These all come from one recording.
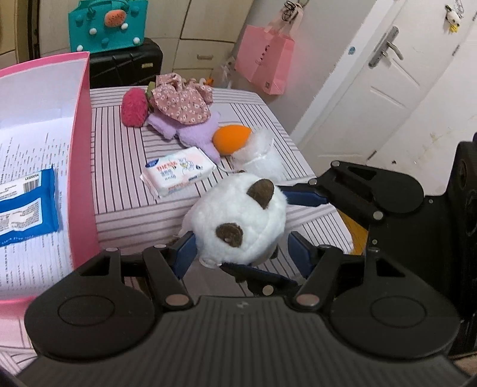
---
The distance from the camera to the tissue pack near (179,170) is 26 cm.
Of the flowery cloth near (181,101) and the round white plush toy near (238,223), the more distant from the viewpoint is the flowery cloth.
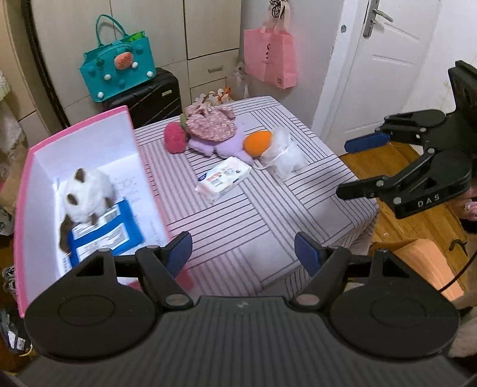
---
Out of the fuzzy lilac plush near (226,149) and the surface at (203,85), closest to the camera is the fuzzy lilac plush near (226,149).
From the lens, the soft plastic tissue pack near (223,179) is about 35 cm away.
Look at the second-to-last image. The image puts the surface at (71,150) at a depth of 12 cm.
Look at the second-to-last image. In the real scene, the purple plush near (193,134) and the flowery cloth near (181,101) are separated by 5 cm, point to point.
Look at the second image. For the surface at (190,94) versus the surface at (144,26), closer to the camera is the surface at (144,26).
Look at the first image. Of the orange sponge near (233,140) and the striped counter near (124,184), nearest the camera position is the striped counter.
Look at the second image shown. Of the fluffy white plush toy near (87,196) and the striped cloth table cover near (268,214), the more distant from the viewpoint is the striped cloth table cover.
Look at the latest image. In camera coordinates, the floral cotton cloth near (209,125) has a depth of 36 cm.
